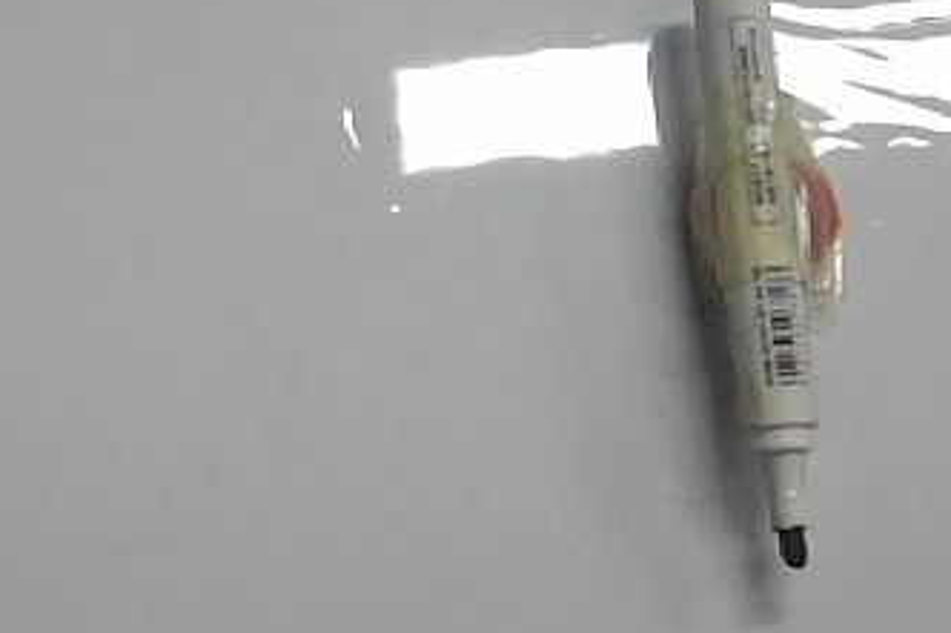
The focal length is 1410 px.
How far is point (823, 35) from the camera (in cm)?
31.5
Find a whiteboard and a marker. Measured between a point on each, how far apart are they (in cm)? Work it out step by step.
Whiteboard: pixel (64, 276), depth ≈ 30.4 cm
Marker: pixel (751, 219), depth ≈ 28.0 cm
Offset in the image plane ≈ 14.2 cm
Depth offset = 30.4 − 28.0 = 2.4 cm
Distance = √(offset in the image plane² + depth offset²) = √(14.2² + 2.4²) = 14.4 cm
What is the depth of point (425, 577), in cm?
28.3
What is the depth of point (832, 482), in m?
0.29
